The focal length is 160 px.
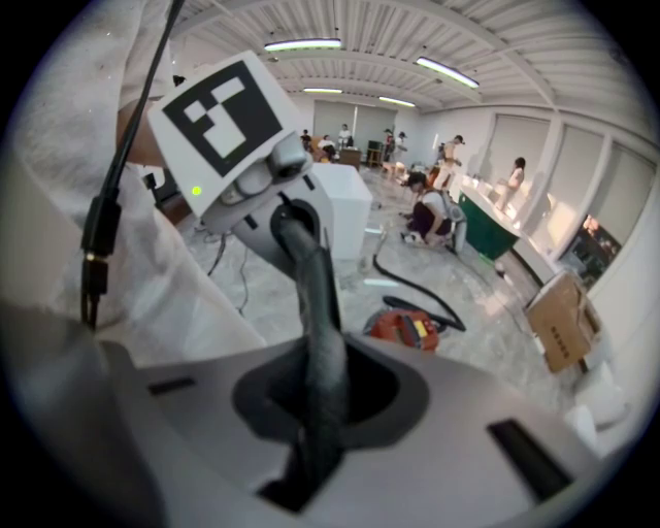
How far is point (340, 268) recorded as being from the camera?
4.302 feet

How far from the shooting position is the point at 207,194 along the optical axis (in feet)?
0.210

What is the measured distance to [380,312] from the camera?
25.06 inches

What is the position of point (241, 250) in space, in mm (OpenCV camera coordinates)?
(-898, -94, 1376)

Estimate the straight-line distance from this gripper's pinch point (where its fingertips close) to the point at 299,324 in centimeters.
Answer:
91.0

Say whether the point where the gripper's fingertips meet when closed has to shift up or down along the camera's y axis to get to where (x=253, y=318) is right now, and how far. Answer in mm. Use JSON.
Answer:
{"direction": "down", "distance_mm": 328}

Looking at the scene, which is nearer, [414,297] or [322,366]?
[322,366]

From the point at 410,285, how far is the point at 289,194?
1.311 metres

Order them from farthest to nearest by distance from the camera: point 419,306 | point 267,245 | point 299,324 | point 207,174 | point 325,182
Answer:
point 325,182 > point 419,306 > point 299,324 > point 267,245 > point 207,174

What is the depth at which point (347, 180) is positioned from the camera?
1.366 meters

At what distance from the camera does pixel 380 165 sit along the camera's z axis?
5089 millimetres

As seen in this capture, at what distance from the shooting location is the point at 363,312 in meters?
1.013

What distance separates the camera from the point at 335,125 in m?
4.769

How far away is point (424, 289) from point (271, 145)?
1387 millimetres

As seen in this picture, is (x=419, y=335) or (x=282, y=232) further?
(x=419, y=335)

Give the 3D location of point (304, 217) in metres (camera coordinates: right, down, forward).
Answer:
(-0.029, -0.042, 0.147)

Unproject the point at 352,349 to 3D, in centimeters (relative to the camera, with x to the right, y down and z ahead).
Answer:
(1.0, 5.1, 8.0)

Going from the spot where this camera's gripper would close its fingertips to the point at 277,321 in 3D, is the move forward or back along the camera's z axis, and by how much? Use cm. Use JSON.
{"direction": "forward", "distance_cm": 81.0}

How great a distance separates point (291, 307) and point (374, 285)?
65.6cm

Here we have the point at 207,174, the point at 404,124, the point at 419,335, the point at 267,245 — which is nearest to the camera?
the point at 207,174

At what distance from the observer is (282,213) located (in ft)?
0.423

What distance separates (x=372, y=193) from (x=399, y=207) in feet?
2.332

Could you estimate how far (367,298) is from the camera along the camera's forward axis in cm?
110.4

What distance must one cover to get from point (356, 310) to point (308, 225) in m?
0.969

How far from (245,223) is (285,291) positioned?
41.49 inches

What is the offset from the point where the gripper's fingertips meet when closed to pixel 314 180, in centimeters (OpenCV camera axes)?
(-1.2, -12.6, 2.7)
